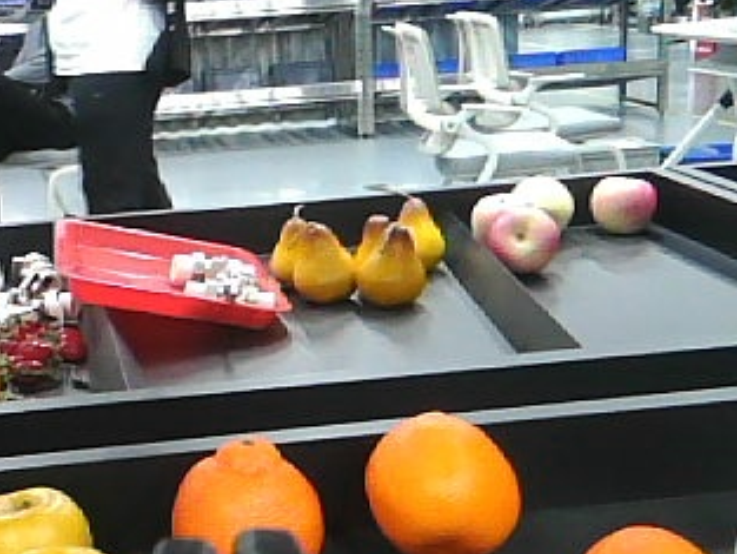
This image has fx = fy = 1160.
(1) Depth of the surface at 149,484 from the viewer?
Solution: I'd estimate 75.3 centimetres.
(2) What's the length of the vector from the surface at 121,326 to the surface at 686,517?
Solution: Roughly 59.8 centimetres in a straight line.
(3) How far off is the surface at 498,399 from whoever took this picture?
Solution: Looks like 91.3 centimetres.
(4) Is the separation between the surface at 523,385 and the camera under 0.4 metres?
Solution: nope
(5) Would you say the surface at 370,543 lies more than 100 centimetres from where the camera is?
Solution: nope
